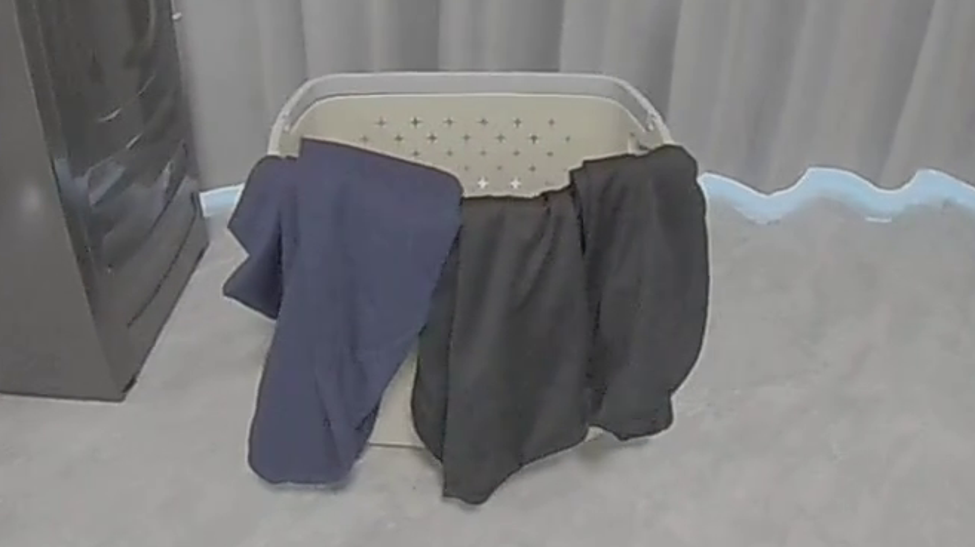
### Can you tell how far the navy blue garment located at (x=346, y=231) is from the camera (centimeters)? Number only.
66.1

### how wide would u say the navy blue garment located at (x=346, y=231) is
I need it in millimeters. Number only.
186

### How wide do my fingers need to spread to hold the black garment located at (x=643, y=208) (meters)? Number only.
0.107

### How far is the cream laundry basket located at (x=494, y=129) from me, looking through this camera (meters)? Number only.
0.915

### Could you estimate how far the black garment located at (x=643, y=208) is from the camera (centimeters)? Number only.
65.7

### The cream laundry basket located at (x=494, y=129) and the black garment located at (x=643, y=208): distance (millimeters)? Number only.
296

